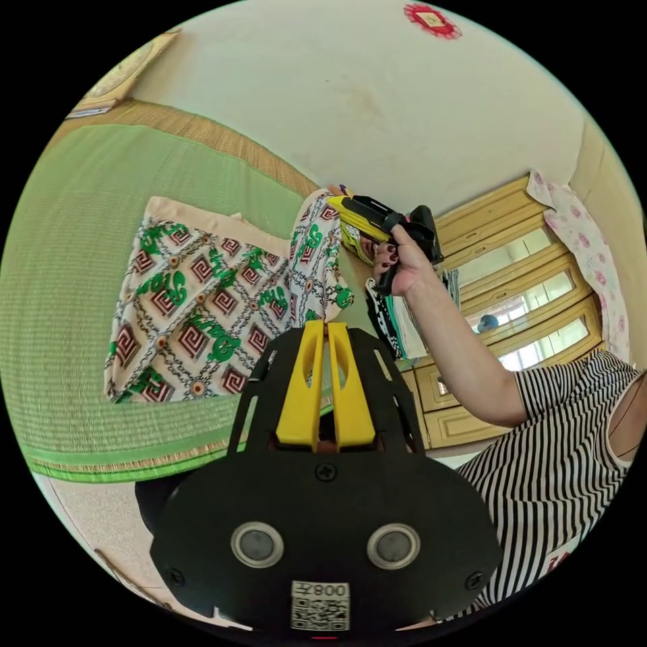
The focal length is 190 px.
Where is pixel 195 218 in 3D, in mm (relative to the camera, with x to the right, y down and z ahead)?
(-169, -144, 186)

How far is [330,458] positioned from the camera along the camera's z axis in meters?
0.051

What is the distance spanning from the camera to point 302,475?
4.6 cm

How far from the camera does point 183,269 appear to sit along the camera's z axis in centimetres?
16.2

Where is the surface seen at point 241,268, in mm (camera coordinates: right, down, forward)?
(-108, -78, 222)

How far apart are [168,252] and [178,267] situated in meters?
0.022

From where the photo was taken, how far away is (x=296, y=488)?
4.3 centimetres

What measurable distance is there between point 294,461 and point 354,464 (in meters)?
0.018

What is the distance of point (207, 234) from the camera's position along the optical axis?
0.643ft

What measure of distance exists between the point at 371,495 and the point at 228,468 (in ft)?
0.143

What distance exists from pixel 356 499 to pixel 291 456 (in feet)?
0.078

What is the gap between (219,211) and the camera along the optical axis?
222 millimetres

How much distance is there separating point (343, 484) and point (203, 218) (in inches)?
11.68

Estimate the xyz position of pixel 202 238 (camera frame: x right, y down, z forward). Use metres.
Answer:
(-0.152, -0.111, 0.189)

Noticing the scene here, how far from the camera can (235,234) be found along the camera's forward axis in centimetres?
23.2

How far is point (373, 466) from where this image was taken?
0.048 m

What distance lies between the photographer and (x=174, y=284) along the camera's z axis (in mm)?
154

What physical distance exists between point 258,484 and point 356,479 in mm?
29
